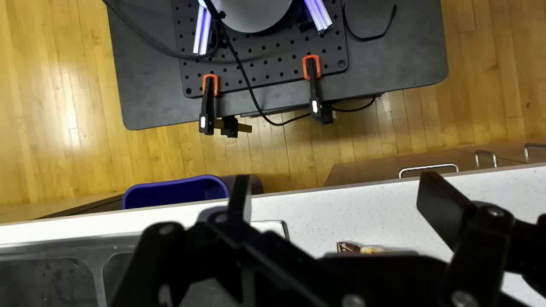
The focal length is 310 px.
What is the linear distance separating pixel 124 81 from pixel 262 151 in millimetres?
878

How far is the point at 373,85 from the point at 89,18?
166.8 cm

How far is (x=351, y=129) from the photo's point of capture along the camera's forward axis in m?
1.351

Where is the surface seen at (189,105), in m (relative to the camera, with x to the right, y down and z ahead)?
(-0.165, -0.085, 0.592)

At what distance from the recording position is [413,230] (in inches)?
19.40

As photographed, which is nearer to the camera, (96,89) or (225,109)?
(225,109)

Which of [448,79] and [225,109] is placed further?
[448,79]

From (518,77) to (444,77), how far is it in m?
0.974

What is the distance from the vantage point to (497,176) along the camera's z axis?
46.1 centimetres

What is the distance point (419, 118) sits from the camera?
1.281m

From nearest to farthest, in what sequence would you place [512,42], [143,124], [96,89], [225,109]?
[225,109]
[143,124]
[512,42]
[96,89]

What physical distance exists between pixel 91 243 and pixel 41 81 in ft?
4.921

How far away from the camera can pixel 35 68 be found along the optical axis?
171.1 cm

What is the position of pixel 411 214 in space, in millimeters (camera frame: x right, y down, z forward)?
(215, 101, 492)

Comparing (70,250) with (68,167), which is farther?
(68,167)

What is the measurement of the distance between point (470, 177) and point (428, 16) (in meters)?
0.257

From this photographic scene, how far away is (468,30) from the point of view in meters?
1.219

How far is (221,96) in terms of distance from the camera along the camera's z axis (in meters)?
0.576

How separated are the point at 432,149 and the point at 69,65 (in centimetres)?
183.8

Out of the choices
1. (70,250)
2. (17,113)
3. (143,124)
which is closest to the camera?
(143,124)

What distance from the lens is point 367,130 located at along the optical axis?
133.5cm

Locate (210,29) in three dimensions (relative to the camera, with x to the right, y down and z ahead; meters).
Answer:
(-0.115, -0.211, 0.544)

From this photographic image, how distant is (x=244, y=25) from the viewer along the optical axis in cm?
53.3
